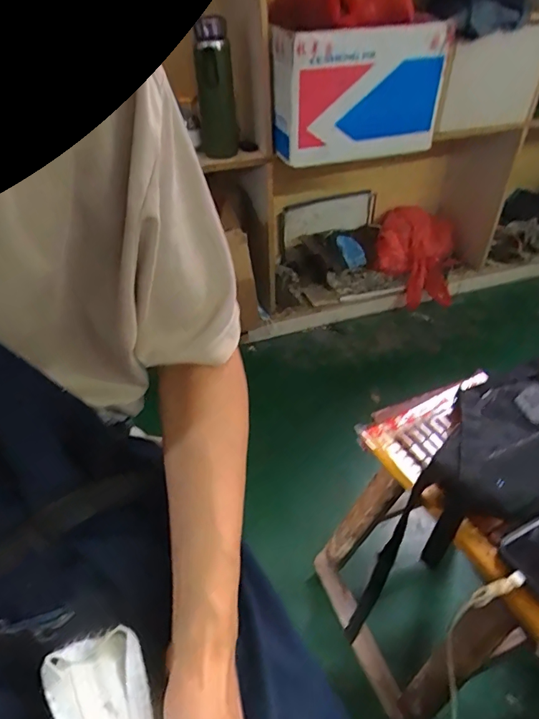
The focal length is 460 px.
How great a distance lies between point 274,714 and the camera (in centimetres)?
36.4

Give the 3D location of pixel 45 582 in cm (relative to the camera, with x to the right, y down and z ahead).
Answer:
(-17.2, 17.1, 34.9)

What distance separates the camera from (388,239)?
161.6 centimetres

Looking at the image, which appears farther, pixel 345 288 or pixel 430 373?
pixel 345 288

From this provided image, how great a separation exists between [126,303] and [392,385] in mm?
1156

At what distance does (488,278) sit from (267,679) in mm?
1646

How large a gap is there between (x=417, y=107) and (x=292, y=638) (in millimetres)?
1117

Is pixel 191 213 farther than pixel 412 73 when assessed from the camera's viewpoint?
No

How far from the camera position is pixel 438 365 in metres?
1.454

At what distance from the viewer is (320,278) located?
1646 millimetres

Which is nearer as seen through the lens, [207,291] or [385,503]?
[207,291]

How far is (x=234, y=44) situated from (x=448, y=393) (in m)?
0.923

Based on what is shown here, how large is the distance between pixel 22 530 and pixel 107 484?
0.254 ft

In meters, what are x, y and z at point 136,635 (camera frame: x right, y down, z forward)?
(-0.098, 0.204, 0.337)

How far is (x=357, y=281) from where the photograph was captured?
63.09 inches

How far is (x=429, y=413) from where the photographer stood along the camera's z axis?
0.691 meters

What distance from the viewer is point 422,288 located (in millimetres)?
1553

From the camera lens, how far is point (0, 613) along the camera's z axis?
1.098 feet

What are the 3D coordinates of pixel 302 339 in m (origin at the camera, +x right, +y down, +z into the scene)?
(0.115, -0.070, 1.571)

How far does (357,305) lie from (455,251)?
59.5 cm

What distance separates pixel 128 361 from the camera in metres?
0.351

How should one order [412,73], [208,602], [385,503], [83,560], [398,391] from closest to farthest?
[208,602]
[83,560]
[385,503]
[412,73]
[398,391]

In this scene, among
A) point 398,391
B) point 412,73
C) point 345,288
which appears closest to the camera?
point 412,73
